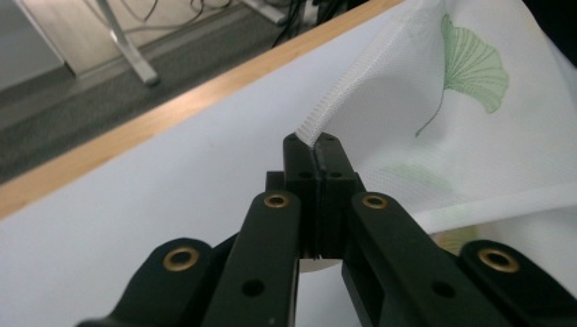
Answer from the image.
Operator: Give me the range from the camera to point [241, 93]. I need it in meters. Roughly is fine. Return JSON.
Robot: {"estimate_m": 0.37}
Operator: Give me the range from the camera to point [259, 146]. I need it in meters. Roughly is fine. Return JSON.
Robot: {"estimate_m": 0.32}
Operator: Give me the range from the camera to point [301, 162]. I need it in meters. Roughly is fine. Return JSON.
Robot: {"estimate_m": 0.10}
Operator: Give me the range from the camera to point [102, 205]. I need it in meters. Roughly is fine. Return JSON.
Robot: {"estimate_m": 0.29}
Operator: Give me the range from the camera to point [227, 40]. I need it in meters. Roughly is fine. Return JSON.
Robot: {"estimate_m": 1.65}
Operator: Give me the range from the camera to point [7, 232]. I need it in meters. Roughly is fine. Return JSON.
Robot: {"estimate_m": 0.27}
